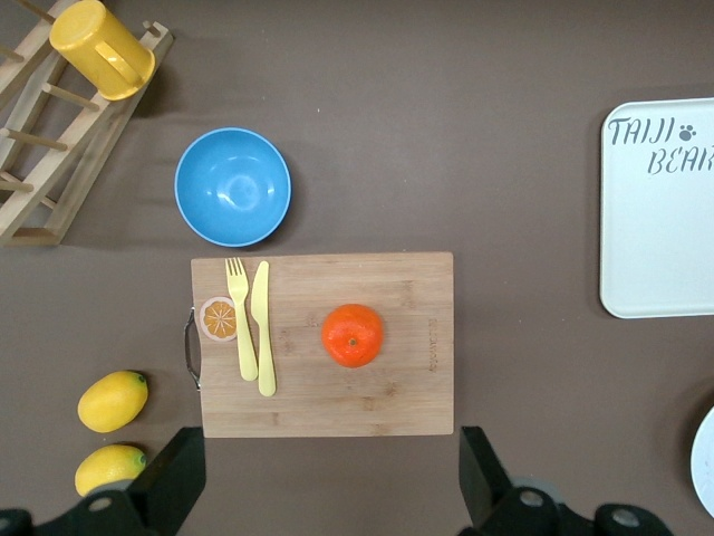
Distance from the jaw tips to the orange at (x=354, y=335) along the approach axis? 0.324 m.
